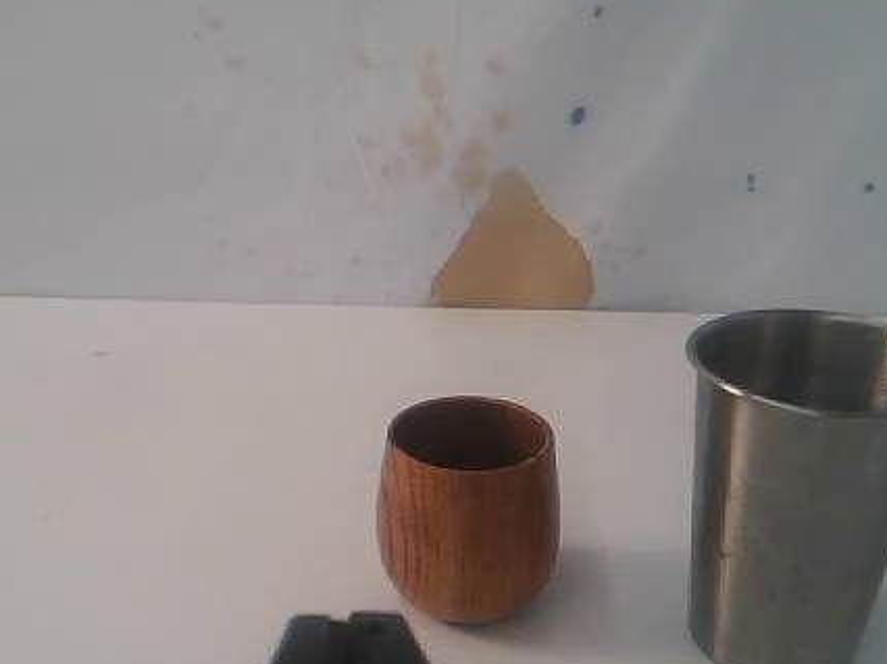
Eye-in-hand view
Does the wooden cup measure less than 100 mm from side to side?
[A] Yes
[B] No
[A] Yes
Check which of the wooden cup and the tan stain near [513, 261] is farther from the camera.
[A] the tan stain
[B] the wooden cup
[A] the tan stain
